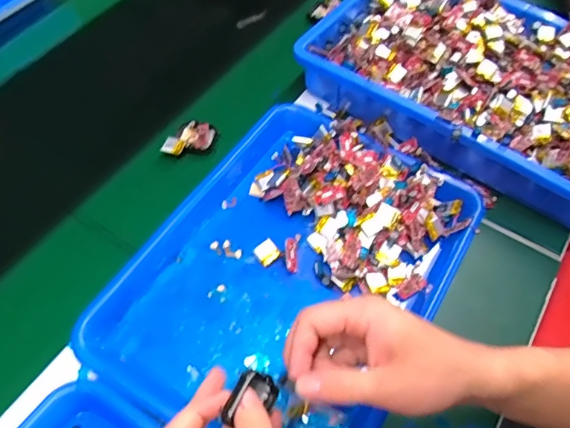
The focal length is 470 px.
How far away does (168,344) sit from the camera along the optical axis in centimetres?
39.9

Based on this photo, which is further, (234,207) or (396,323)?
(234,207)

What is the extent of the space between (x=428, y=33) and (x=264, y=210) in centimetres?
29.1

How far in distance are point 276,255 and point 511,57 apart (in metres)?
0.360

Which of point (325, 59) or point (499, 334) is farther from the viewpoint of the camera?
point (325, 59)

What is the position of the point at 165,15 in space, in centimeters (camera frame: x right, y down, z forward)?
(-33.4, -55.9, 142.4)

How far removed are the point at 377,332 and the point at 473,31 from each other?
0.426 metres

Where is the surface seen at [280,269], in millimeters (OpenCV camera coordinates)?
(-3, 53, 440)

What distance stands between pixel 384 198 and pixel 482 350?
18.8 centimetres

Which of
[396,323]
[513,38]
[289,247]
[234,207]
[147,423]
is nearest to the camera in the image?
[396,323]

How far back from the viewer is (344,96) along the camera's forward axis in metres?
0.534

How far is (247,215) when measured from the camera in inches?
18.80

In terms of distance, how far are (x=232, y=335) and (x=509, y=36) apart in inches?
18.24

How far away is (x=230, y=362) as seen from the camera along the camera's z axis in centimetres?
39.2

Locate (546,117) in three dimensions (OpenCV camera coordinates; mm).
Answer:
(278, -102, 486)

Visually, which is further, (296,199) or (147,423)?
(296,199)

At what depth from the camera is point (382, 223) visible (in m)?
0.438

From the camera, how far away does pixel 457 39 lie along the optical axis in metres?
0.548

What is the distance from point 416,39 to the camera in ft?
1.839

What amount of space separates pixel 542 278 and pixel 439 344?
22.1cm

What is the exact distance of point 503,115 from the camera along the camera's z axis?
49.7 centimetres

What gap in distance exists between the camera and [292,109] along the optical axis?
520 mm

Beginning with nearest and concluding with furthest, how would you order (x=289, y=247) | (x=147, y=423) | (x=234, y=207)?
1. (x=147, y=423)
2. (x=289, y=247)
3. (x=234, y=207)
